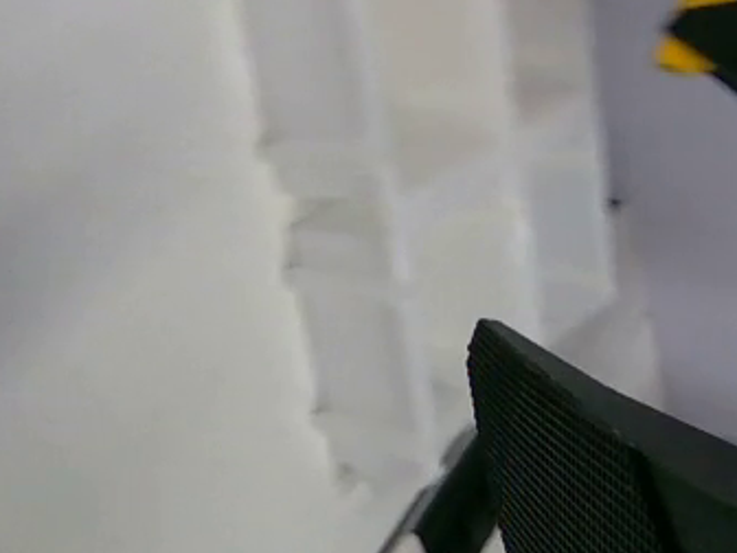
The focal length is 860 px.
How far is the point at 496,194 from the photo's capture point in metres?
0.502

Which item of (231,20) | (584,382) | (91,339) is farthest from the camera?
(231,20)

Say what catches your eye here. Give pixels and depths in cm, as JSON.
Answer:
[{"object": "tray", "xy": [411, 91], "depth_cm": 49.7}]

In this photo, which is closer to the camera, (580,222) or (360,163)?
(360,163)

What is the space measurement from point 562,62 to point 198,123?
267mm

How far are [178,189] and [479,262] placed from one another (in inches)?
7.97

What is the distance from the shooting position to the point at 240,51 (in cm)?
42.6

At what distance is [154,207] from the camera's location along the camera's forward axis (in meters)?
0.392

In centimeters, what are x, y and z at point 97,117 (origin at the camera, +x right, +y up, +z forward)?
(-11.8, 6.9, 36.1)

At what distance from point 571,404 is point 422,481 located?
0.369m

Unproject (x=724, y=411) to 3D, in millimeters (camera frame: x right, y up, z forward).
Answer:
(355, -134, 924)

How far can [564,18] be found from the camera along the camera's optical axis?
556mm

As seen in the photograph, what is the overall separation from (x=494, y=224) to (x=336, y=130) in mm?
140

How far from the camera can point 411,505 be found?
0.594 m

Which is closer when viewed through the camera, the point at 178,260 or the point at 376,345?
the point at 178,260

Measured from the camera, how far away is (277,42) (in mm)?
414

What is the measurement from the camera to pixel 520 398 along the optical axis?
4.96 inches

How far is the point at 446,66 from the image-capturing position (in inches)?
18.77
